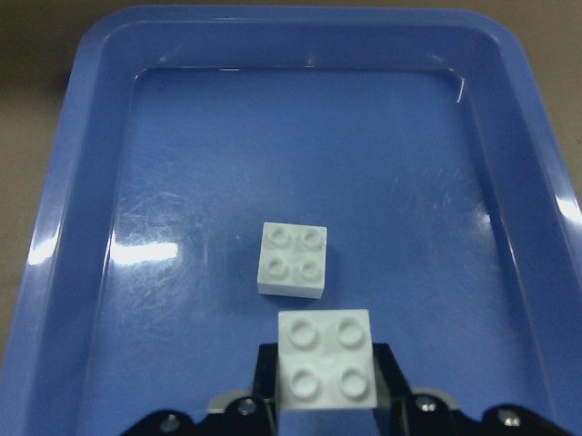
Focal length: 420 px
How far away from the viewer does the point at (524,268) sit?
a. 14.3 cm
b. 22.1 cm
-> b
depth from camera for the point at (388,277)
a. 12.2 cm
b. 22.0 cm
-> b
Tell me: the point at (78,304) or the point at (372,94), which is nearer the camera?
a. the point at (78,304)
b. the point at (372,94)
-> a
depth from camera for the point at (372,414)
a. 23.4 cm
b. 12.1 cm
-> b
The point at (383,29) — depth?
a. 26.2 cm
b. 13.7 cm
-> a
